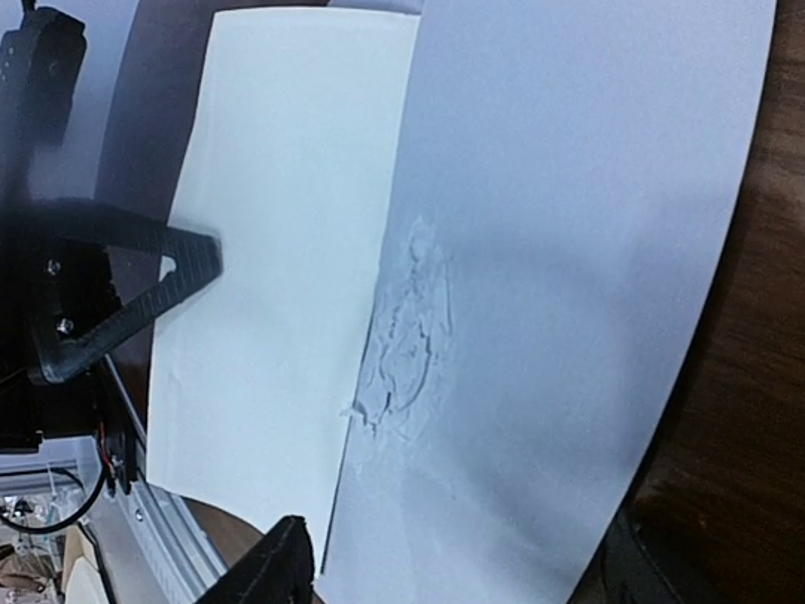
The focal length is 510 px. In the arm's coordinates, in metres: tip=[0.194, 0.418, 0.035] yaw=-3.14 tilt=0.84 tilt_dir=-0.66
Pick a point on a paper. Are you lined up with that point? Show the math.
Paper: pixel (292, 146)
Where the gripper would land if lowered vertically: (518, 516)
Gap right in the image ~ -0.072 m
Gap up in the image ~ 0.100 m
Image right, in the arm's axes = (cos(yaw), sin(yaw)) = (cos(-3.14), sin(-3.14)) = (-1.000, -0.002)
Image up, in the arm's axes = (-sin(yaw), cos(yaw)) = (0.002, -1.000)
Move = gap right * image right + gap up * image up = -0.072 * (-1.000, -0.002) + 0.100 * (0.002, -1.000) = (0.072, -0.100) m
Goal = tip + move = (0.194, 0.418) + (0.072, -0.100) = (0.266, 0.318) m
Length of the move = sqrt(0.072**2 + (-0.100)**2) = 0.123 m
Lined up (within 0.02 m)? 0.123 >= 0.02, so no
